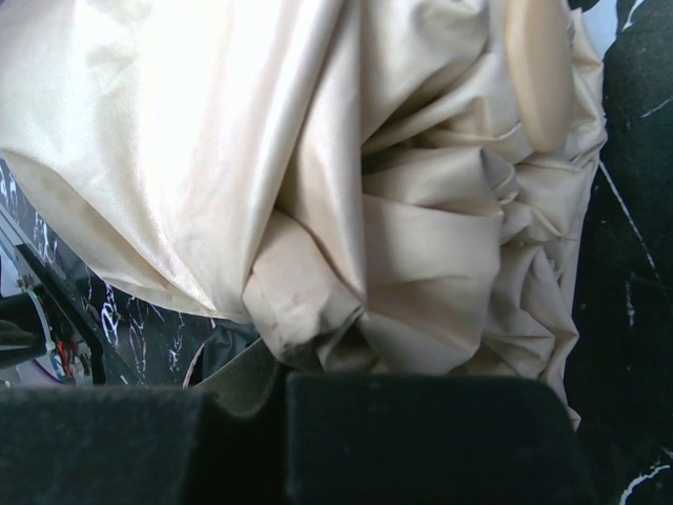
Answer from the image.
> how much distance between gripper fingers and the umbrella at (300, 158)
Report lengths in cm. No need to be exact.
9
